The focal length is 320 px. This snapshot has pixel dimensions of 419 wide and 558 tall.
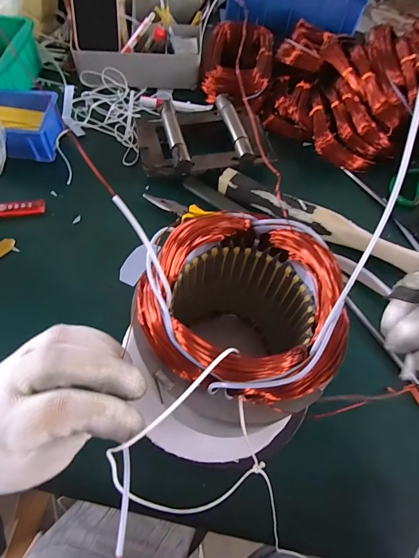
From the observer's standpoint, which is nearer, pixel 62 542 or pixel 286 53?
pixel 62 542

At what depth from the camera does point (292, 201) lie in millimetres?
467

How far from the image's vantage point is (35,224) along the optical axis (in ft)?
1.501

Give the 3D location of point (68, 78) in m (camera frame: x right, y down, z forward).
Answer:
(-0.268, -0.373, 0.631)

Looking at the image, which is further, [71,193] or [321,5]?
[321,5]

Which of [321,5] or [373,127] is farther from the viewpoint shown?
[321,5]

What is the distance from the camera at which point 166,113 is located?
0.518 metres

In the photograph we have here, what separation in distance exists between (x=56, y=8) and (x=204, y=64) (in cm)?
31.5

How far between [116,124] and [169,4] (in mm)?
235

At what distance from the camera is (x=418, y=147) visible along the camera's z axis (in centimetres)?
59.6

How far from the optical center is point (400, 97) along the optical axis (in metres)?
0.556

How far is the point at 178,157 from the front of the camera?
1.528 ft

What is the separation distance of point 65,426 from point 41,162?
18.93 inches

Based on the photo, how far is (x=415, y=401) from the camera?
0.356 metres

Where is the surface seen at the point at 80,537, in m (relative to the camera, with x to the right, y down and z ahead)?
(-0.174, 0.349, 0.402)

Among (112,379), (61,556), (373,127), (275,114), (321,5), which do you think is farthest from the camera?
(321,5)

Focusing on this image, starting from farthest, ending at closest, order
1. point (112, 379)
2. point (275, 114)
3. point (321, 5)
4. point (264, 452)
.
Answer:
point (321, 5), point (275, 114), point (264, 452), point (112, 379)

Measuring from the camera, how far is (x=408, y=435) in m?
0.342

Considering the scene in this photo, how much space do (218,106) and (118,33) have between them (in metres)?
0.224

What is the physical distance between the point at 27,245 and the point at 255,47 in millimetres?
561

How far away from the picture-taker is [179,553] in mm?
427

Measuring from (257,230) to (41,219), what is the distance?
35.1 centimetres

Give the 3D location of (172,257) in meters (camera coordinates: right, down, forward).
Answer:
(-0.025, -0.014, 0.219)
